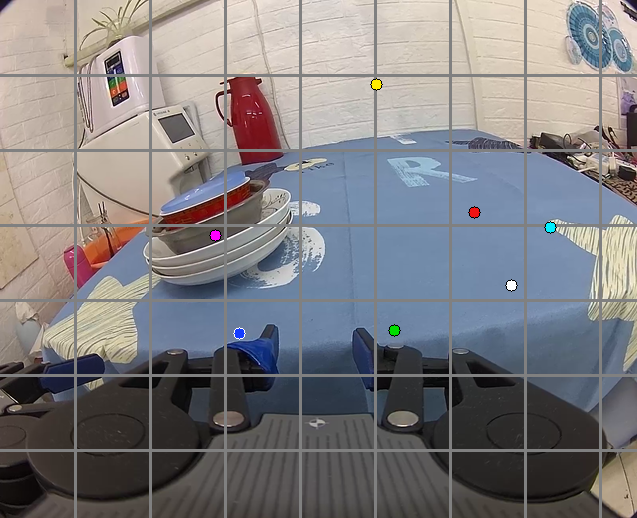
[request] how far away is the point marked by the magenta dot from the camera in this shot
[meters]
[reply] 0.264 m
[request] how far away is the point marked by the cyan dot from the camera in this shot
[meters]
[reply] 0.252 m
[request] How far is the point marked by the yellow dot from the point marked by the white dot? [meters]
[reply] 0.869 m
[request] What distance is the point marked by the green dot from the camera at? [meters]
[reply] 0.192 m
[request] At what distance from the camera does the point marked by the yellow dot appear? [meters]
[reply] 0.835 m
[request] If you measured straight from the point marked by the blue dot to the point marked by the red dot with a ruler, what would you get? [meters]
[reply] 0.290 m
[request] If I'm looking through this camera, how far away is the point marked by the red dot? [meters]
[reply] 0.317 m
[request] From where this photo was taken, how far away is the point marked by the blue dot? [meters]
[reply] 0.221 m
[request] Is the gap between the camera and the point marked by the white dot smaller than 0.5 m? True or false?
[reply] true
